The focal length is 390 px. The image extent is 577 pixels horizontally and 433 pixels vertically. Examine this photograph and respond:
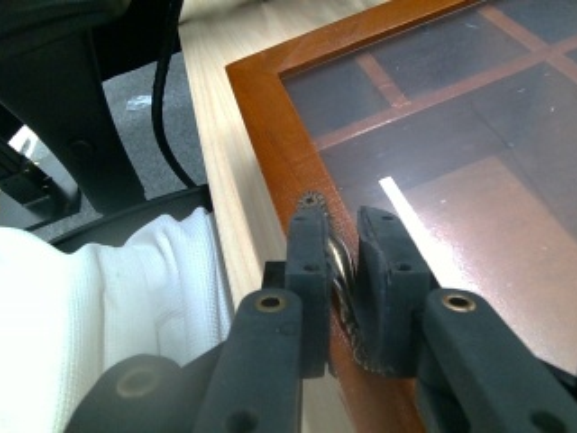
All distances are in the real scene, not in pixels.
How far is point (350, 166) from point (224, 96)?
0.459 feet

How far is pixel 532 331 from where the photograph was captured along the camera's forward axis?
4.87 inches

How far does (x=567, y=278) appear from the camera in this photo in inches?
5.41

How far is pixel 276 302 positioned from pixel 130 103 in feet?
5.634

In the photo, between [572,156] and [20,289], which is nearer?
[572,156]

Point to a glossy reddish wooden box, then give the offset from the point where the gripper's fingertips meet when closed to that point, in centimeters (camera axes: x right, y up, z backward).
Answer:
(271,136), offset (-2.2, 4.8, -8.3)

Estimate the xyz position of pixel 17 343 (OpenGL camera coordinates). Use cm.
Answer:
(-15.9, -7.5, -23.6)

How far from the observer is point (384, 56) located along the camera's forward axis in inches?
9.06

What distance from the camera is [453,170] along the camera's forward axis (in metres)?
0.180

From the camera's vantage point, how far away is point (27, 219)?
1293 mm

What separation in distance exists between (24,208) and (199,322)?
1344mm

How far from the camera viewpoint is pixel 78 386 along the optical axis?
0.756 feet

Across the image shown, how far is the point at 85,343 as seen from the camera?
248 millimetres

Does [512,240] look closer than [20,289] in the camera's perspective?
Yes

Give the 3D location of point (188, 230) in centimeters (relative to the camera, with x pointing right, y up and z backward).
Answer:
(-8.0, -1.1, -31.8)

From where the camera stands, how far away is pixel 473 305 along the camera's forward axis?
0.235 feet

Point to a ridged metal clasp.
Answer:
[341,271]

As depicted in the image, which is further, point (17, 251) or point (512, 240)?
point (17, 251)

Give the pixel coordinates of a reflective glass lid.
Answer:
(502, 136)

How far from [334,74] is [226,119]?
3.29 inches
